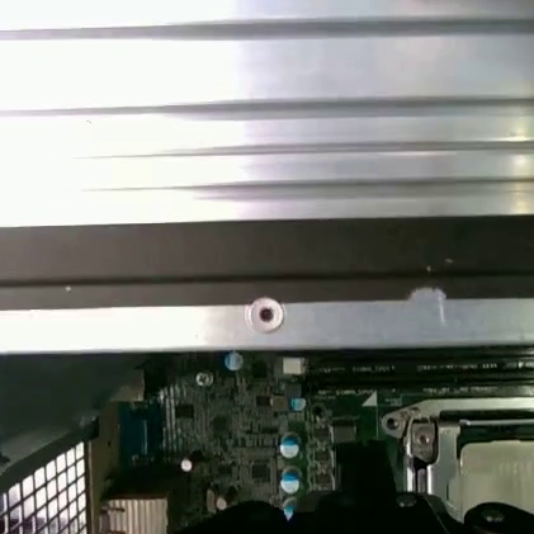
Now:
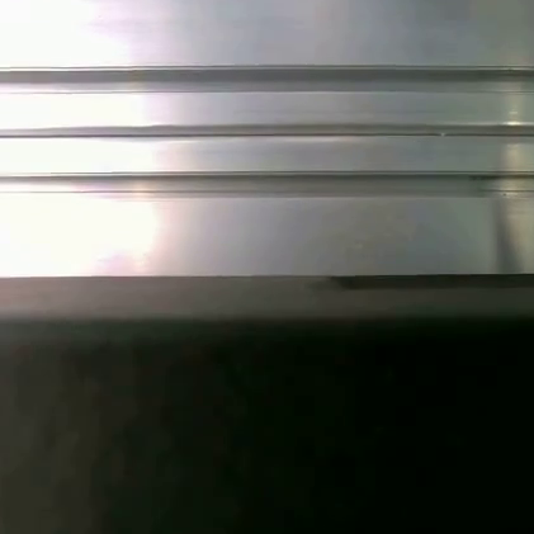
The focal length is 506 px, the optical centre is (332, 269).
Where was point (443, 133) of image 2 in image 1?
out of view
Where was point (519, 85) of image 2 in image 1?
out of view
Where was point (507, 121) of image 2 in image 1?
out of view
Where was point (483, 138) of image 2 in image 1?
out of view
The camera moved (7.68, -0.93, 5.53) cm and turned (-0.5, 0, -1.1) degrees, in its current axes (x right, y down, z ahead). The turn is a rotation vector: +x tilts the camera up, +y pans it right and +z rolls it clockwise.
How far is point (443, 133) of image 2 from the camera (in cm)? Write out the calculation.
Same point in image 1: out of view, so can't triangulate
Depth by eye: about 19.8 cm
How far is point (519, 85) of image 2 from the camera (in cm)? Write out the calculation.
Same point in image 1: out of view, so can't triangulate
Depth by eye: about 19.6 cm
